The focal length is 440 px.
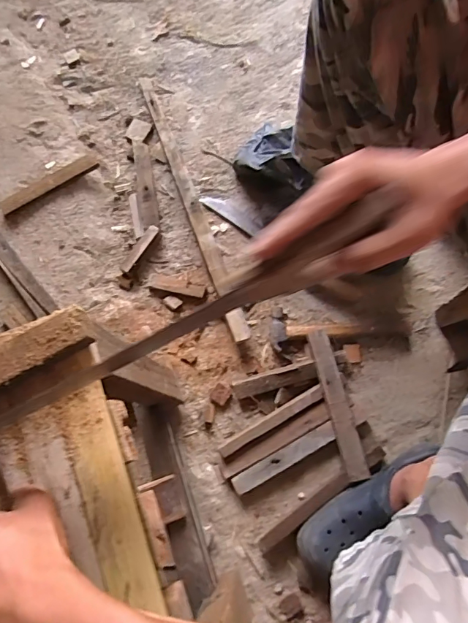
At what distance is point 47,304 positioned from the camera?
0.781 metres

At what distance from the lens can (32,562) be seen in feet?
0.855

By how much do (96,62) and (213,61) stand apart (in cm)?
26.9

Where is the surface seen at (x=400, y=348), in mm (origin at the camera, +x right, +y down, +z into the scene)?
(295, 65, 780)

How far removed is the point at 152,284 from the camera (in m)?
0.833

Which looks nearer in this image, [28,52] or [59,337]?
[59,337]

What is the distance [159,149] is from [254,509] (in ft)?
2.372

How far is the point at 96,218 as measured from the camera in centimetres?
86.0

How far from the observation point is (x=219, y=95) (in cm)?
95.4

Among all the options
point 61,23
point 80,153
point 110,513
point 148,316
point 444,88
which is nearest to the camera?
point 110,513

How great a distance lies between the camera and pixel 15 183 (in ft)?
2.909

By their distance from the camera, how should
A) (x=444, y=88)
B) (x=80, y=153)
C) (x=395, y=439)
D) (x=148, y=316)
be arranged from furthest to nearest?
(x=80, y=153) > (x=148, y=316) > (x=395, y=439) > (x=444, y=88)

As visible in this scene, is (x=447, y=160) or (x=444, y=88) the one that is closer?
(x=447, y=160)

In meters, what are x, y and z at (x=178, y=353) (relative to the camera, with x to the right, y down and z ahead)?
(-0.102, 0.077, 0.794)

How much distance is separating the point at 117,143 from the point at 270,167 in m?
0.379

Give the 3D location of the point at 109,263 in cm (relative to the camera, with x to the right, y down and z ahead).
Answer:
(-24.3, -9.4, 84.6)

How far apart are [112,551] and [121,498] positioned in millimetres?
37

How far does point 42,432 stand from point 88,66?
0.933 meters

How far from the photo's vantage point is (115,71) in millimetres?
986

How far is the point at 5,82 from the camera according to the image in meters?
0.949

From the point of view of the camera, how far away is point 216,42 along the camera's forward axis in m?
0.996

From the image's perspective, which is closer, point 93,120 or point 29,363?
point 29,363

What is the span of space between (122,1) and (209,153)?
48.5cm
